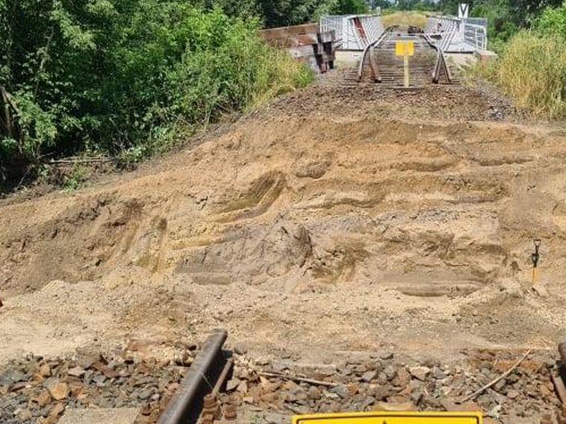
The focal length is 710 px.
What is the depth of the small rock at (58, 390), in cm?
520.9
